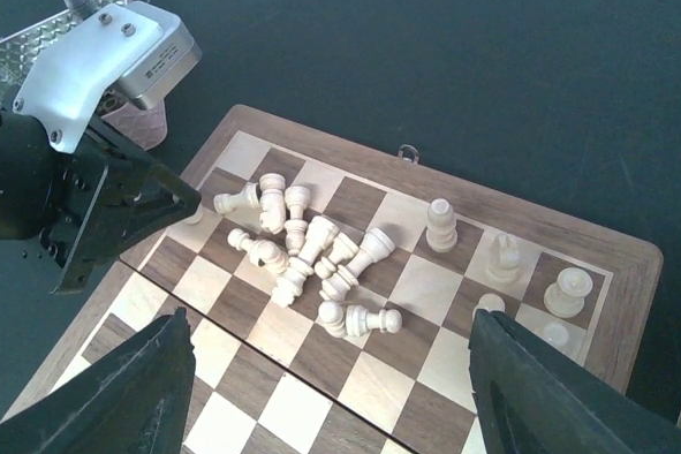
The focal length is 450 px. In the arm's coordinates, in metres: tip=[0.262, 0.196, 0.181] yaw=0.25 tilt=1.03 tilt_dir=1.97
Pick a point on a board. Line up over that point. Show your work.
Board: pixel (377, 393)
Where the gripper would land: (401, 407)
Error right in the picture ≈ -0.011 m
Error up in the picture ≈ 0.006 m
Picture right, in the arm's axes = (cos(yaw), sin(yaw)) = (cos(0.25), sin(0.25)) = (0.969, 0.247)
Picture up, in the arm's axes = (-sin(yaw), cos(yaw)) = (-0.247, 0.969)
Move = error right × picture right + error up × picture up = -0.011 × (0.969, 0.247) + 0.006 × (-0.247, 0.969) = (-0.012, 0.003) m
Target = tip + move = (0.262, 0.196) + (-0.012, 0.003) = (0.250, 0.199) m
Length of the move = √((-0.012)² + 0.003²) = 0.012 m
Already lined up (within 0.02 m)? 0.012 < 0.02, so yes
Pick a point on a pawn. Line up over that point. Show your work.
Pawn: pixel (441, 236)
Where the gripper would land: (401, 407)
Error right in the picture ≈ 0.030 m
Error up in the picture ≈ 0.079 m
Picture right, in the arm's axes = (cos(yaw), sin(yaw)) = (cos(0.25), sin(0.25)) = (0.969, 0.247)
Picture up, in the arm's axes = (-sin(yaw), cos(yaw)) = (-0.247, 0.969)
Move = error right × picture right + error up × picture up = 0.030 × (0.969, 0.247) + 0.079 × (-0.247, 0.969) = (0.010, 0.084) m
Target = tip + move = (0.262, 0.196) + (0.010, 0.084) = (0.272, 0.280) m
Length of the move = √(0.010² + 0.084²) = 0.085 m
Already lined up (within 0.02 m)? 0.085 ≥ 0.02, so no
